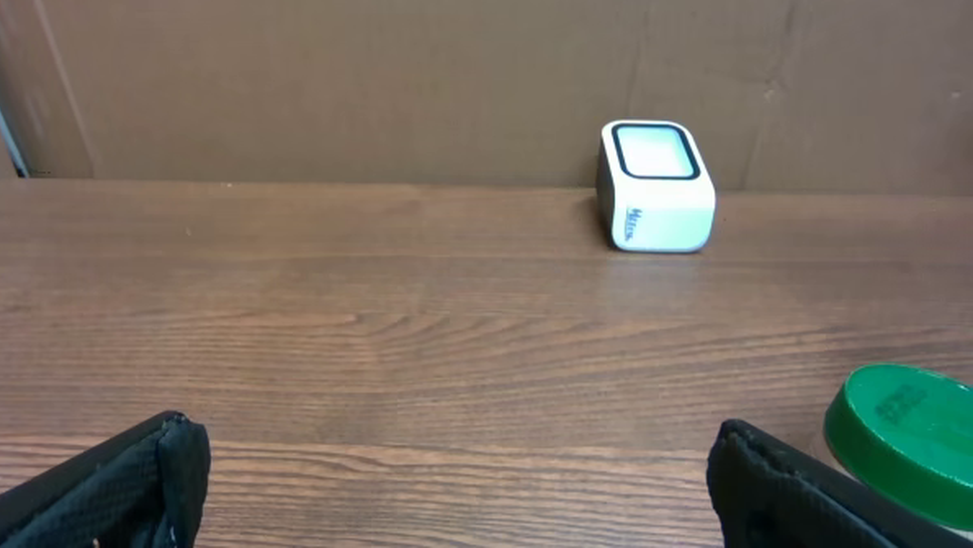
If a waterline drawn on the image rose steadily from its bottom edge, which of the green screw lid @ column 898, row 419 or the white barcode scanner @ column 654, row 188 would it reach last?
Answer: The white barcode scanner
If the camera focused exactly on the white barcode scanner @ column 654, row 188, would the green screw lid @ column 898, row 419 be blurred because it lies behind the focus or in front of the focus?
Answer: In front of the focus
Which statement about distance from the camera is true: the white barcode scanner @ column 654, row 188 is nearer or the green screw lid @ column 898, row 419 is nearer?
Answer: The green screw lid is nearer
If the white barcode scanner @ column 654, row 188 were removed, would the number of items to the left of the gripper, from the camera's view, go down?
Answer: No
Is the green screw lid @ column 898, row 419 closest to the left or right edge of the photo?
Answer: Right
